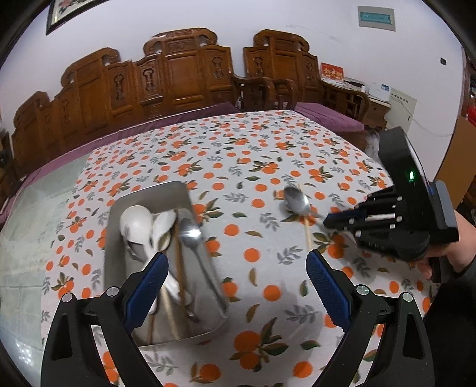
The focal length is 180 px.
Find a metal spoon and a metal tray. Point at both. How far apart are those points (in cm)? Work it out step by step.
Metal spoon: pixel (296, 202), depth ≈ 25.2 cm
Metal tray: pixel (169, 324), depth ≈ 16.0 cm
Gap across the image ≈ 21.0 cm
Depth gap = 25.2 - 16.0 = 9.2 cm
Total distance = √(gap across the image² + depth gap²) = √(21.0² + 9.2²) = 22.9 cm
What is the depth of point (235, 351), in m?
0.142
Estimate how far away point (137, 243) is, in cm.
23.5
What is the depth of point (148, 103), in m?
1.007
